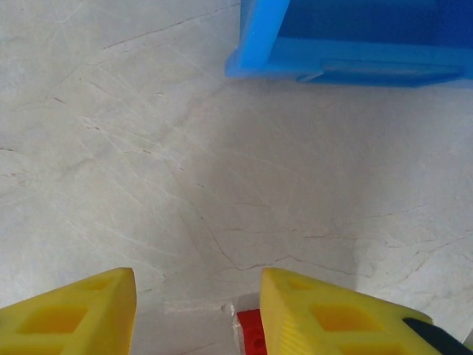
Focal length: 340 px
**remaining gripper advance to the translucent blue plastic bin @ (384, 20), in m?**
0.159 m.

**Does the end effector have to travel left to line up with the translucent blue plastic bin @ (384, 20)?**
No.

